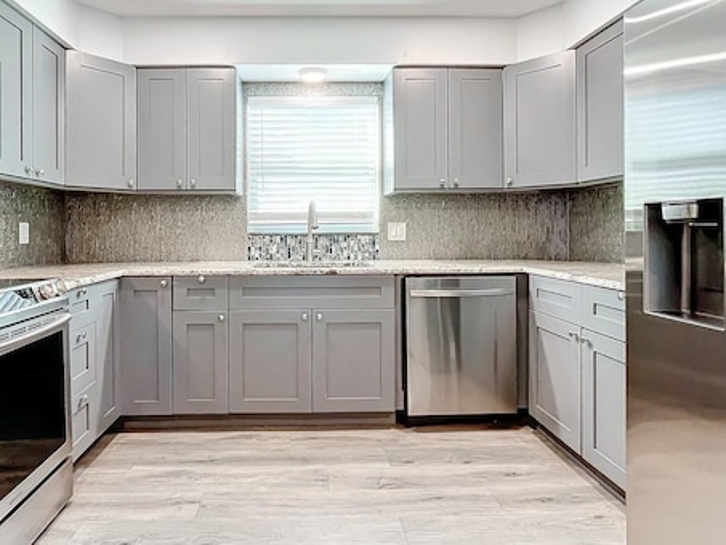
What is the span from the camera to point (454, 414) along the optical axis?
328 centimetres

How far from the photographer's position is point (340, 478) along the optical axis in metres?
2.55

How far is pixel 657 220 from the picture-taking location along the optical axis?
161 cm

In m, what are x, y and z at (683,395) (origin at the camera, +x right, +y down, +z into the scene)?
(0.81, 0.31, 1.54)

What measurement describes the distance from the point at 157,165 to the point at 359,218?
1390mm

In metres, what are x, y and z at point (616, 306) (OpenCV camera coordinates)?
(1.01, 0.13, 2.38)

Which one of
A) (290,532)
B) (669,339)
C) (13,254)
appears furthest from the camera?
(13,254)

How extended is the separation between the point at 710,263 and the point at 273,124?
2.93 metres

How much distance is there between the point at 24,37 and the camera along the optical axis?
8.40 ft

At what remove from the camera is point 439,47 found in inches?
140

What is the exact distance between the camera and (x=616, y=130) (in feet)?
9.60

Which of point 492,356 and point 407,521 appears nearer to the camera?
point 407,521

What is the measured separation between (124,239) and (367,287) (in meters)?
1.70

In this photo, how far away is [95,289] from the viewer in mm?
2672

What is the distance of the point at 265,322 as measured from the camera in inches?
124

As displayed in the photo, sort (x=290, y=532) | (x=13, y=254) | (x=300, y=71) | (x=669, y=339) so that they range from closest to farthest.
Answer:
(x=669, y=339) < (x=290, y=532) < (x=13, y=254) < (x=300, y=71)

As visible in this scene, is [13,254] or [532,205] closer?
[13,254]

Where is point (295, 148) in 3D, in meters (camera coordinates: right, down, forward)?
(-0.48, -0.87, 3.86)

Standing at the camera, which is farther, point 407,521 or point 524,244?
point 524,244

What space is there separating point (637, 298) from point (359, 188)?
2.46 m

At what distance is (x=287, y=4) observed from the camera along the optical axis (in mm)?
3258

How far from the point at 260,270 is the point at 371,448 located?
1118 mm

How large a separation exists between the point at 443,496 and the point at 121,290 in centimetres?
196
